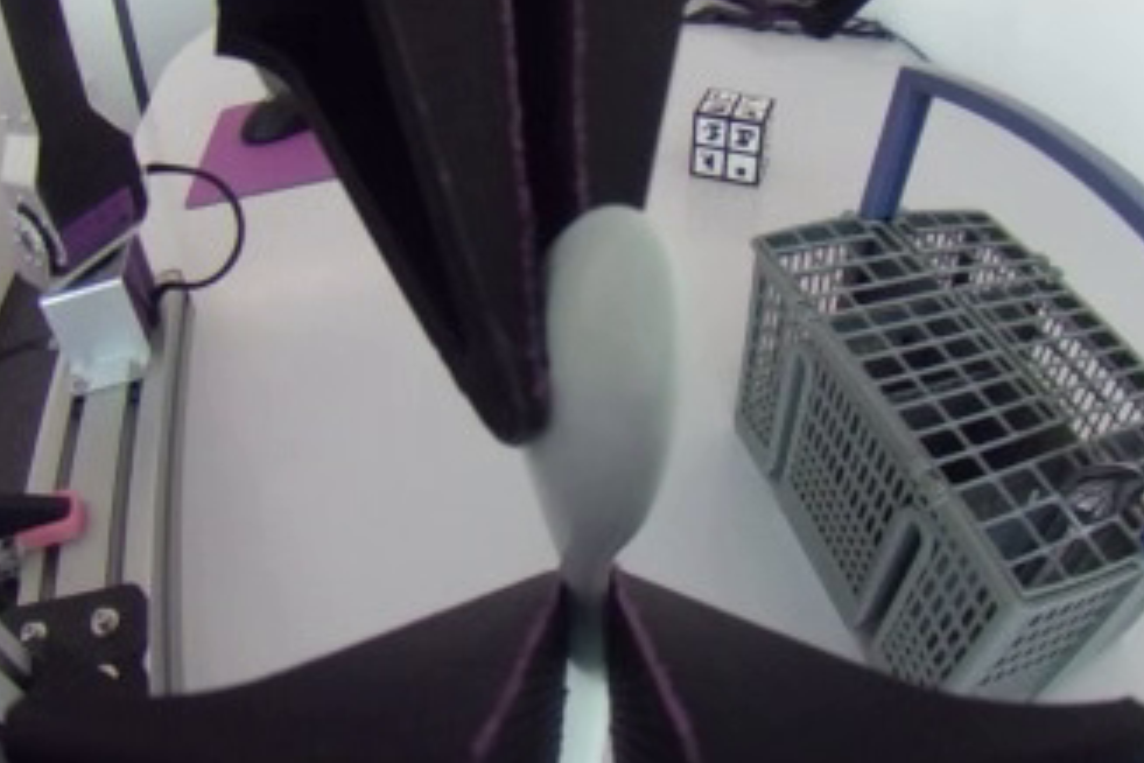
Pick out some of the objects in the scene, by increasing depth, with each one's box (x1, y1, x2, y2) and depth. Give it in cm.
black and white cube: [689, 88, 773, 186]; 62.9 cm
purple mouse pad: [185, 105, 332, 210]; 69.7 cm
black computer mouse: [241, 94, 308, 147]; 73.5 cm

